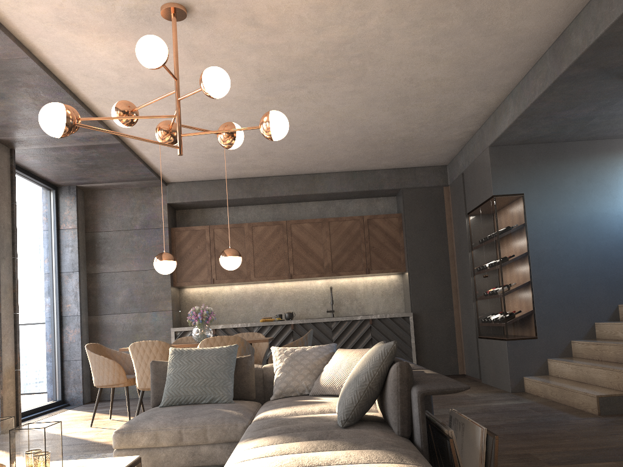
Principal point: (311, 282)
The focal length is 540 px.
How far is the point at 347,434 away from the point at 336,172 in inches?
229

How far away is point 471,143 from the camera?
21.8 ft

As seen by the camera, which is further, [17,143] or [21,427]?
[17,143]

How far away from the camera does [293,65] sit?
450 cm

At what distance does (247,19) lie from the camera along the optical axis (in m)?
3.78

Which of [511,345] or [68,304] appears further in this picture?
[68,304]

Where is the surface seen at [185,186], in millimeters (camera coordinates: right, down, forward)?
(-1819, -1396, 7778)

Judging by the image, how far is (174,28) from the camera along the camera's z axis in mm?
3589

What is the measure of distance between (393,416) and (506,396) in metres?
3.58

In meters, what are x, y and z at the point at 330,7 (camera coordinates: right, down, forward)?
(0.13, -1.90, 3.70)

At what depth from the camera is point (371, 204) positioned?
825cm

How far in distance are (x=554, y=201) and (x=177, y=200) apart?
4983 mm

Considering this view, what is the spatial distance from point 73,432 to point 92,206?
3.74m

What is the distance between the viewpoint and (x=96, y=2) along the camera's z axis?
11.4 feet

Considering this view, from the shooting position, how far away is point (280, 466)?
2002 millimetres

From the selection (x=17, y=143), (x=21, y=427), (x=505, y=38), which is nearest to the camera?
(x=21, y=427)

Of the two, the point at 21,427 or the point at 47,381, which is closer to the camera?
the point at 21,427

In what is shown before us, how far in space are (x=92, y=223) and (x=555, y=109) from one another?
611cm

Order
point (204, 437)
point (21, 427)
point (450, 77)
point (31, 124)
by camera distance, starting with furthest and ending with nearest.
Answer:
point (31, 124)
point (450, 77)
point (204, 437)
point (21, 427)

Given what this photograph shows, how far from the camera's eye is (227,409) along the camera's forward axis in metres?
3.50

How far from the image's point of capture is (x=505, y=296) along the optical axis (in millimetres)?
5941

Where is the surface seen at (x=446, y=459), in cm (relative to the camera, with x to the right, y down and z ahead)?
(64, 83, 253)

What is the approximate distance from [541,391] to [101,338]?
5.73 m
